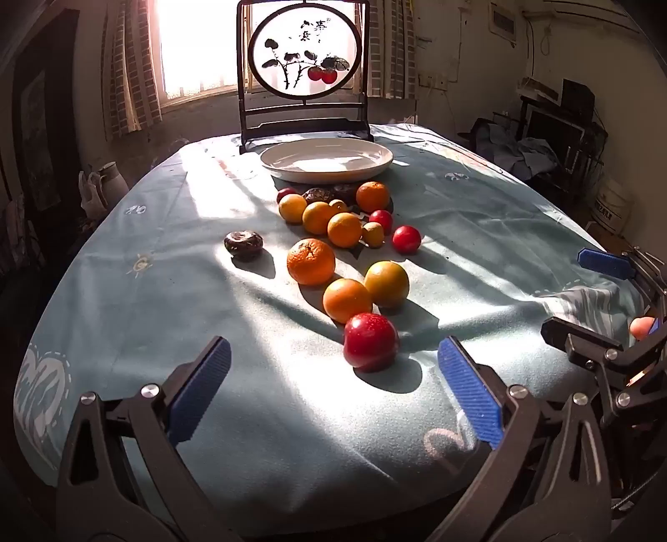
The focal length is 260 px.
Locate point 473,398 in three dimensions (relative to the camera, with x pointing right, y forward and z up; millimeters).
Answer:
(51, 73, -48)

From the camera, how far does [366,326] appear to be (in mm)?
158

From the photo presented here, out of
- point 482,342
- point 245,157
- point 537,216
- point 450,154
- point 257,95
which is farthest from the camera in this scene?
point 257,95

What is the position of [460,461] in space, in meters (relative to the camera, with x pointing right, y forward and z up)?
(0.074, 0.102, -0.115)

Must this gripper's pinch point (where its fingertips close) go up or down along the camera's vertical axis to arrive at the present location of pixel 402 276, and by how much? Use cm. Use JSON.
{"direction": "up", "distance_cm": 2.5}

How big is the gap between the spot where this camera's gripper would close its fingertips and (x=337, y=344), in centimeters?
6.0

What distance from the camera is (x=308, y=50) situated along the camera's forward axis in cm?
49.6

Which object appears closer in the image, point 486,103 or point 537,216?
point 537,216

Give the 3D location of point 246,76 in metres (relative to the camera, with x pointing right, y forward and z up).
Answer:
(-0.410, 0.920, 0.891)

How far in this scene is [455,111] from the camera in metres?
1.217

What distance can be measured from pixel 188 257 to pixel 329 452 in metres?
0.250

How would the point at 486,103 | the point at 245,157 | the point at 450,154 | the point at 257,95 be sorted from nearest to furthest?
the point at 245,157, the point at 450,154, the point at 257,95, the point at 486,103

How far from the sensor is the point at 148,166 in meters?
1.053

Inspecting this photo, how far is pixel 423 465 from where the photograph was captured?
0.105 m

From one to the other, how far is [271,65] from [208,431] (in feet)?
2.485

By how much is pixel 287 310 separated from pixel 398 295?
0.092 metres

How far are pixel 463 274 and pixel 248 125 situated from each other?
1240 millimetres

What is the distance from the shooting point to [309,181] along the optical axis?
377mm

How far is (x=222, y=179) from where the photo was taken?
1.421ft

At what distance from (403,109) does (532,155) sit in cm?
73.8

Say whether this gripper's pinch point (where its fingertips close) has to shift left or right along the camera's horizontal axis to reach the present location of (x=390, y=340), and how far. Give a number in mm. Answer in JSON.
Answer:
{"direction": "right", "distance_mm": 37}

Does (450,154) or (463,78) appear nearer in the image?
(450,154)

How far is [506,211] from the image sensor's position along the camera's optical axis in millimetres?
337

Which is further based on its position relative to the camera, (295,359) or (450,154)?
(450,154)

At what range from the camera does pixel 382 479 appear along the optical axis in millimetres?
102

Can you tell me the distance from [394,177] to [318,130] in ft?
1.108

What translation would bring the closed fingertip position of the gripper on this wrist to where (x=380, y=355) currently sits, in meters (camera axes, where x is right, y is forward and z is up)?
(0.030, 0.023, -0.023)
